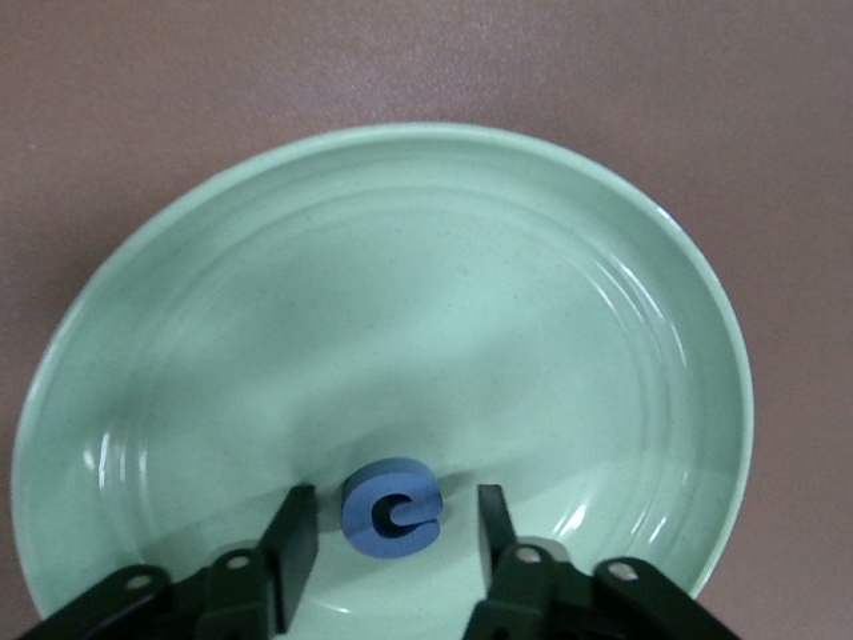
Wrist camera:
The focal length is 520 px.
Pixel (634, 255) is 0.6 inches above the work surface.
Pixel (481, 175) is 0.6 inches above the work surface.
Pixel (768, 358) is 0.0 inches above the work surface.
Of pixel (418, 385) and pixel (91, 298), pixel (91, 298) is higher.
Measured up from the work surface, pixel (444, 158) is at 0.7 inches.
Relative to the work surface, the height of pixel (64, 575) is 0.9 inches.
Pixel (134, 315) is 0.6 inches above the work surface.
